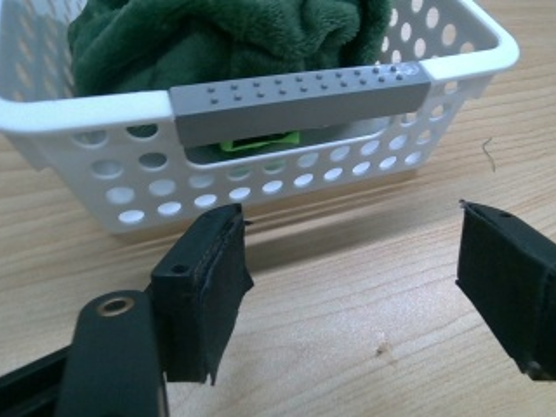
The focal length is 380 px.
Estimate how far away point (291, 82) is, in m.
0.110
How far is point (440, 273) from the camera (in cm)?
16.8
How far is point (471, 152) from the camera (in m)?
0.216
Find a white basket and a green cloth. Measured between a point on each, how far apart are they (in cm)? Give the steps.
White basket: at (146, 181), depth ≈ 12.7 cm
Green cloth: at (146, 44), depth ≈ 13.6 cm
Gap across the image ≈ 5.1 cm
Depth gap = 13.6 - 12.7 = 0.9 cm
Total distance = √(gap across the image² + depth gap²) = √(5.1² + 0.9²) = 5.2 cm
